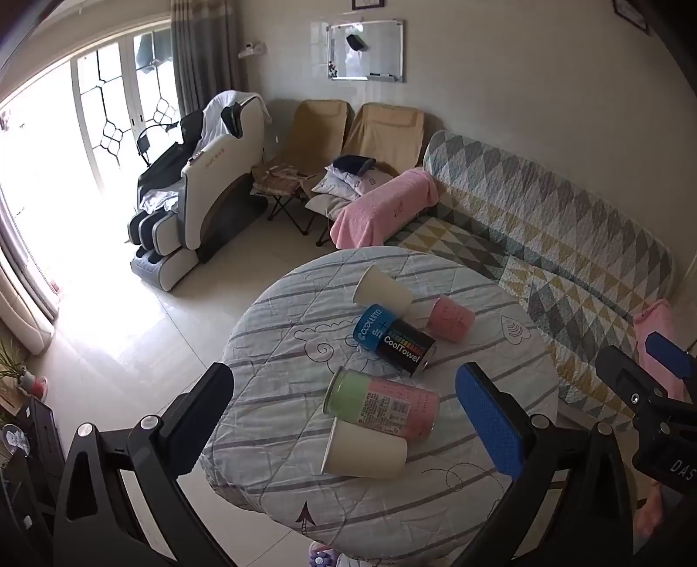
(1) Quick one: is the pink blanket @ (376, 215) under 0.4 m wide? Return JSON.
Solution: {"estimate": true}
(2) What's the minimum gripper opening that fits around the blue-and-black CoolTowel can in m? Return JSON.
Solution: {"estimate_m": 0.060}
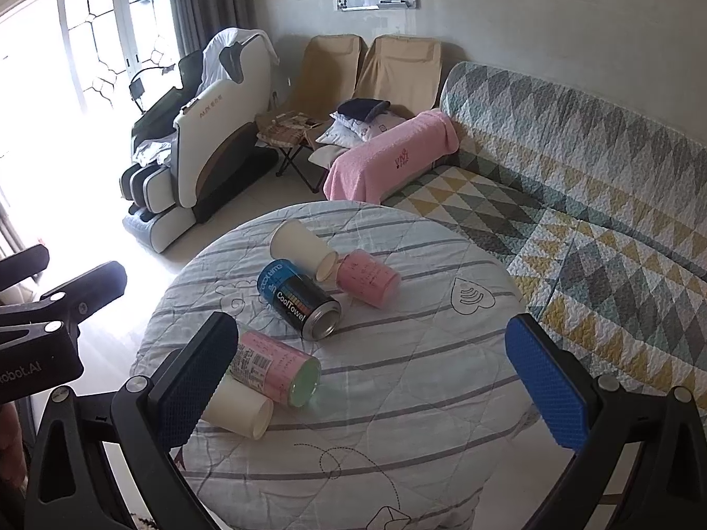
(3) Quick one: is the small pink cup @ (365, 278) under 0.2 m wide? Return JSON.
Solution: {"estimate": true}
